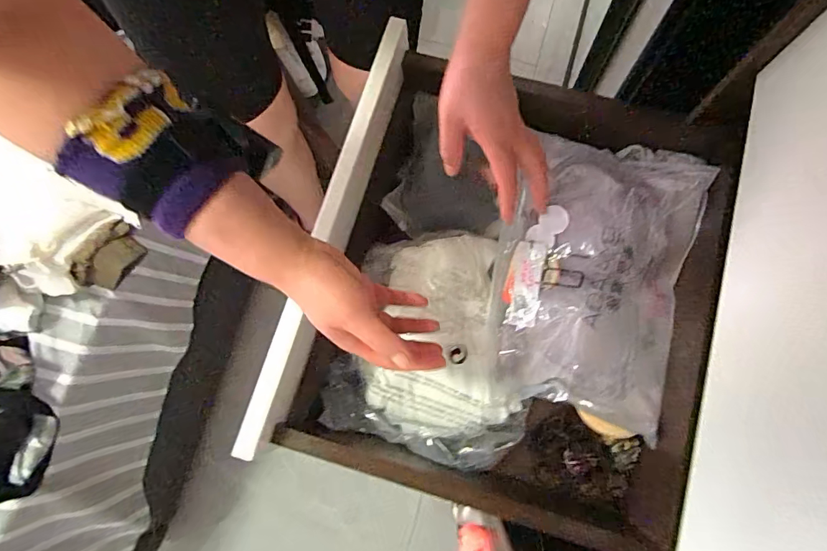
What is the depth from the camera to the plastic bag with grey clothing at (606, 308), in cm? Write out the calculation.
Edges: (667, 151), (601, 427)
Actual span across the view: about 33.3 cm
Span in the image = sqrt((667 - 601)^2 + (427 - 151)^2) = 284 px
Focal length: about 450 px
Distance from the camera = focal length * actual span / span in the image = 450 * 33.3 / 284 = 52.8 cm
